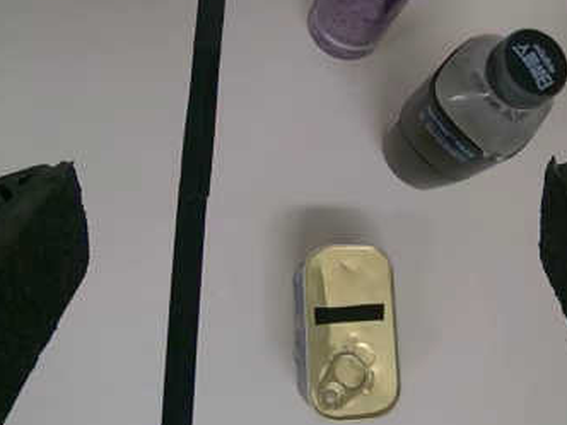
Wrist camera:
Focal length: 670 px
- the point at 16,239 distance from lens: 9 cm
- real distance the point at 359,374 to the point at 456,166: 14 cm
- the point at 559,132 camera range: 51 cm
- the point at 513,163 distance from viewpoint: 50 cm
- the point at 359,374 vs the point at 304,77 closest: the point at 359,374
